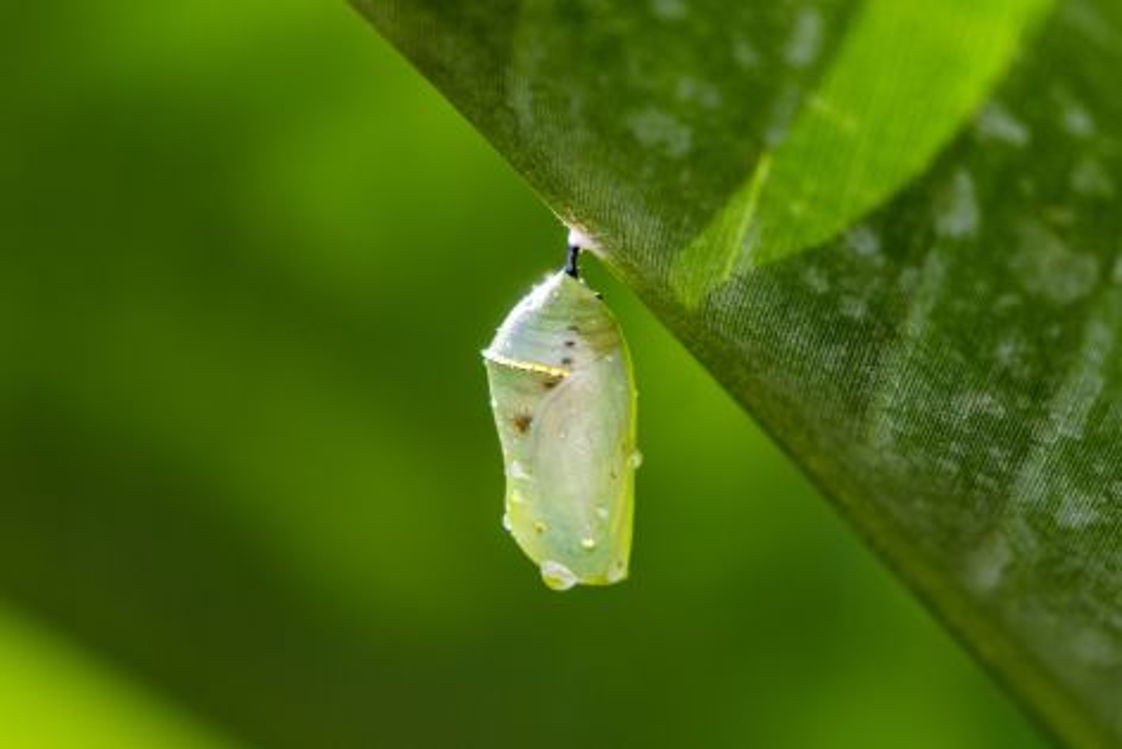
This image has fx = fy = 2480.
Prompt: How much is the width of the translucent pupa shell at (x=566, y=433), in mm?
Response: 10 mm

